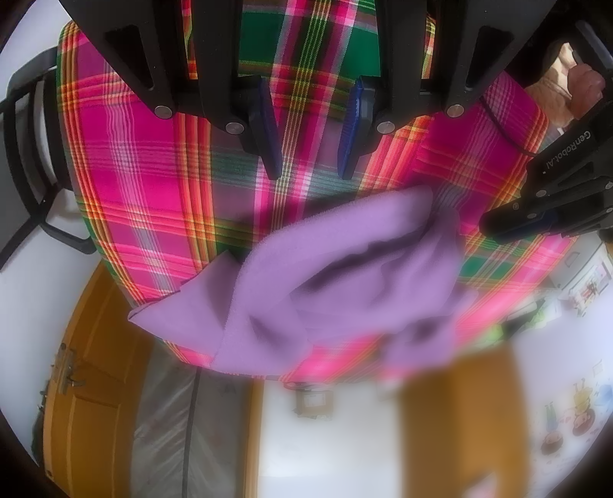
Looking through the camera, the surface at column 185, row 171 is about 15.6cm away.
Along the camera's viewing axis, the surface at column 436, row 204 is 17.2cm out.
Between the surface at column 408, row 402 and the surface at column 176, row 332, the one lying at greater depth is the surface at column 408, row 402.
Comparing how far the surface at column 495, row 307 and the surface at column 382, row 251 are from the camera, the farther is the surface at column 495, row 307.
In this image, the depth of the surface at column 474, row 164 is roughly 14.3cm.
